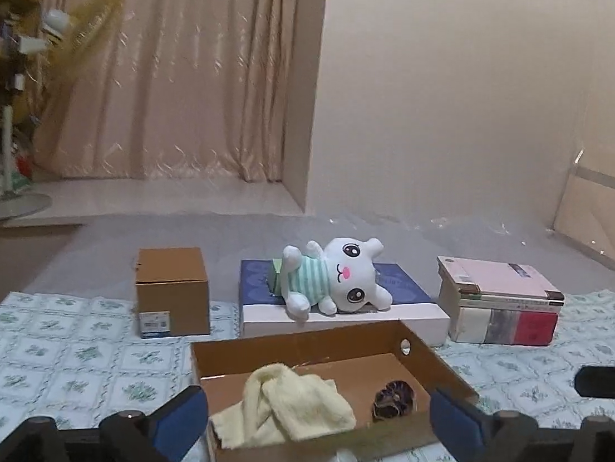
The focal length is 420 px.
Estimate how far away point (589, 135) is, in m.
1.545
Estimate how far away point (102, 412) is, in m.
0.476
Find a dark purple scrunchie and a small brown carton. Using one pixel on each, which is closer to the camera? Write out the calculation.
Dark purple scrunchie: pixel (395, 398), depth: about 52.0 cm
Small brown carton: pixel (172, 289), depth: about 63.8 cm
Depths: 52.0 < 63.8
Closer: dark purple scrunchie
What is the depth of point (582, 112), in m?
1.546
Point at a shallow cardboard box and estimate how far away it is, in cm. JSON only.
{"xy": [308, 351], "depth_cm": 62.3}
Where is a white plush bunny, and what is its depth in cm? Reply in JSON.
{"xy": [336, 285], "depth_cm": 65.8}
